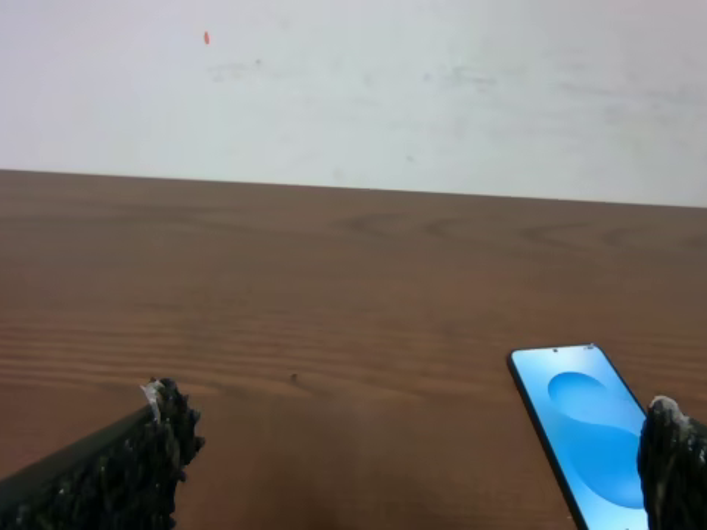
The left/right gap between the gripper fingers and the phone measures 0.107 m to the right.
For the fingertips to be even with the phone, the arm must advance 0.172 m.
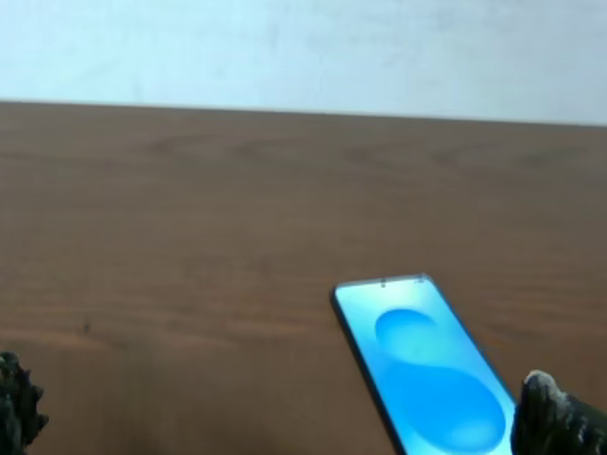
The left/right gap between the gripper fingers and the phone measures 0.087 m to the right.
For the fingertips to be even with the phone, the arm must advance 0.142 m.
